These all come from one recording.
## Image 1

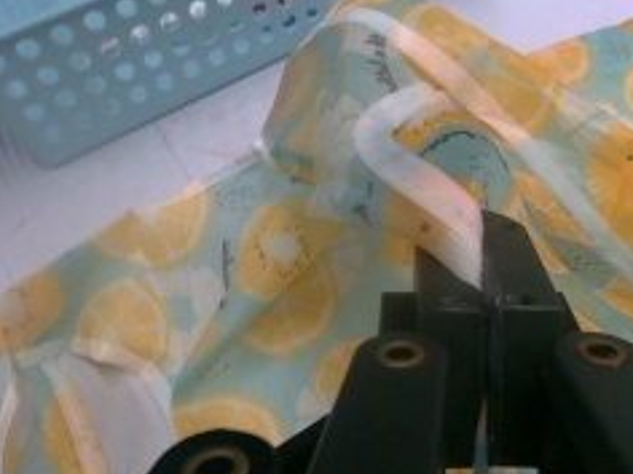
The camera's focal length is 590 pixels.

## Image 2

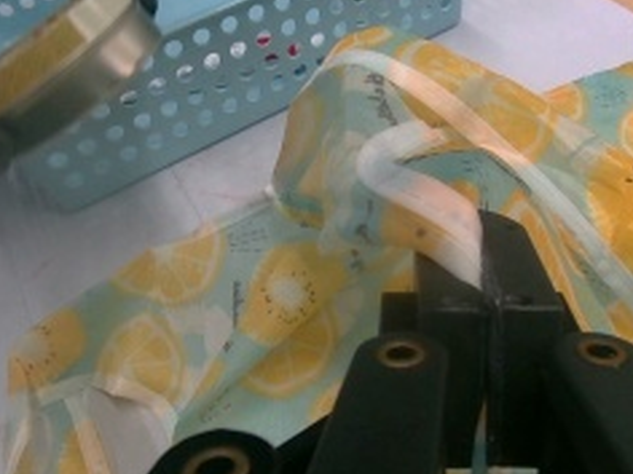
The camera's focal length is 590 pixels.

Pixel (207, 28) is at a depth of 293 mm.
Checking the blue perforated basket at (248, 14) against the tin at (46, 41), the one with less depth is the tin.
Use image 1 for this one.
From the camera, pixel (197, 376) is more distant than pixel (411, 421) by 186 mm.
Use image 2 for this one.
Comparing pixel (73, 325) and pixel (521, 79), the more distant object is pixel (521, 79).
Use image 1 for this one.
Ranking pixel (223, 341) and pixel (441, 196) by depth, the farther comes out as pixel (223, 341).
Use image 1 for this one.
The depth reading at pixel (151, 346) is 255 mm.
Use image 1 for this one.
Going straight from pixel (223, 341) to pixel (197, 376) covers 17 mm.
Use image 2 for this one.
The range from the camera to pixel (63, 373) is 264 mm.
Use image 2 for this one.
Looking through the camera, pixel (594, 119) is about 297 mm away.
